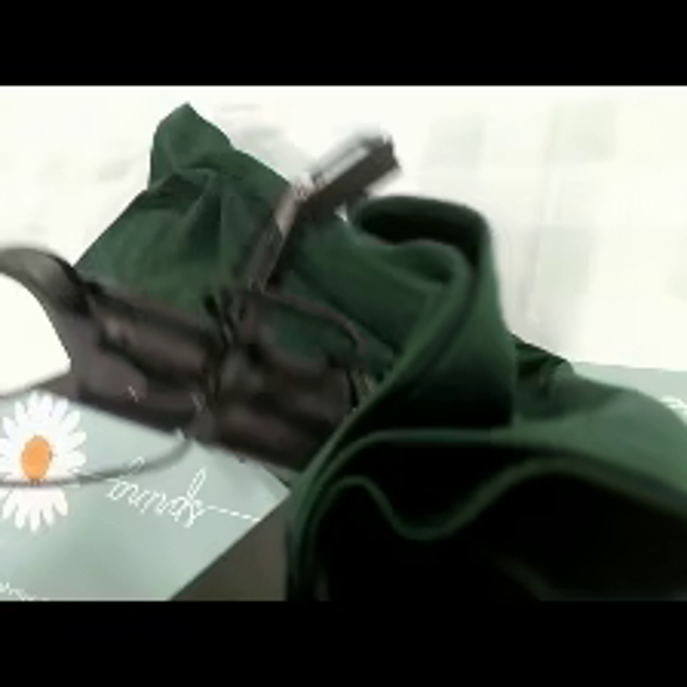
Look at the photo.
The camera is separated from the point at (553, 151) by 43.4 centimetres.
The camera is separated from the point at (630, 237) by 40.1 centimetres.
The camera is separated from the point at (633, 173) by 40.8 centimetres.
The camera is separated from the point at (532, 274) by 42.3 centimetres.
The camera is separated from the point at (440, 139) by 47.5 centimetres.
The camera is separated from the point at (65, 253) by 64.7 centimetres.
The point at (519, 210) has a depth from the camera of 43.7 centimetres.
